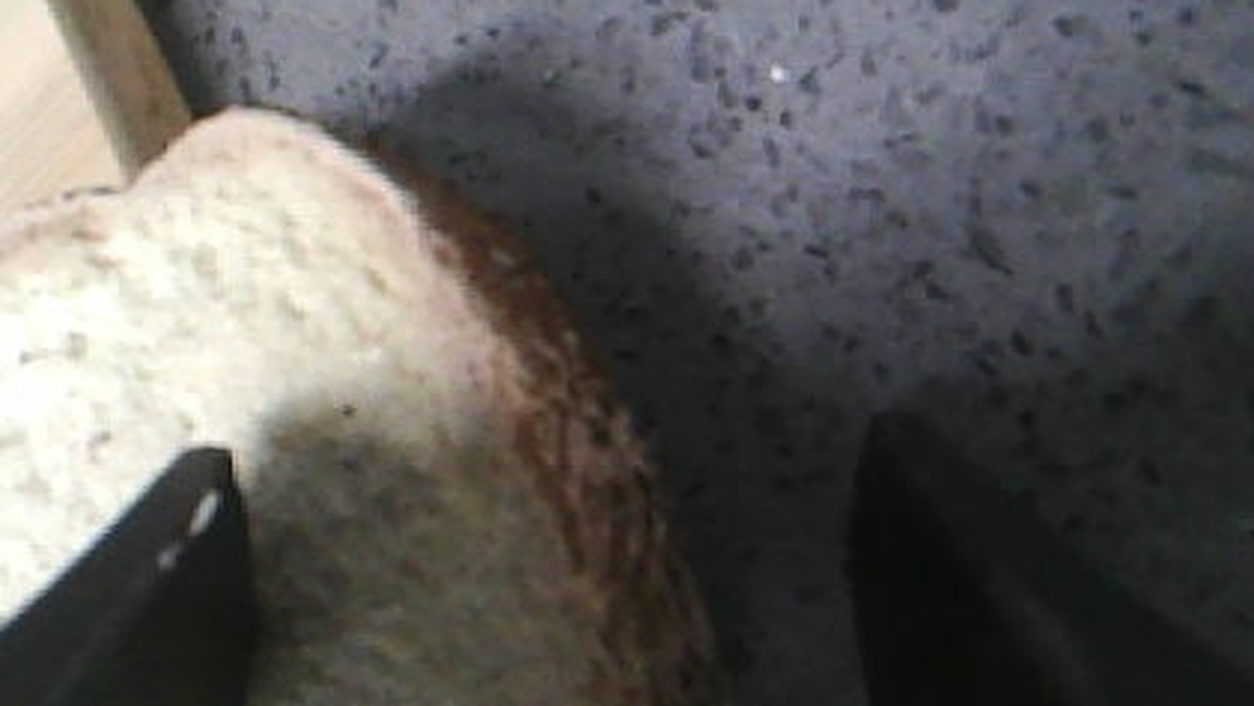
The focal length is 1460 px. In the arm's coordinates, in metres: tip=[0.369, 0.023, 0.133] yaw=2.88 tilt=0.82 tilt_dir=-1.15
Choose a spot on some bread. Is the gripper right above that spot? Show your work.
Bread: at (484, 686)
Where the gripper would land: (576, 547)
Error right in the image ~ -0.004 m
Error up in the image ~ -0.009 m
Image right, in the arm's axes = (cos(yaw), sin(yaw)) = (cos(2.88), sin(2.88)) = (-0.966, 0.259)
Image up, in the arm's axes = (-sin(yaw), cos(yaw)) = (-0.259, -0.966)
Move = error right * image right + error up * image up = -0.004 * (-0.966, 0.259) + (-0.009) * (-0.259, -0.966) = (0.006, 0.008) m
Target = tip + move = (0.369, 0.023) + (0.006, 0.008) = (0.375, 0.031) m
Distance to move = sqrt(0.006**2 + 0.008**2) = 0.010 m
Lined up (within 0.02 m)? 0.010 < 0.02, so yes
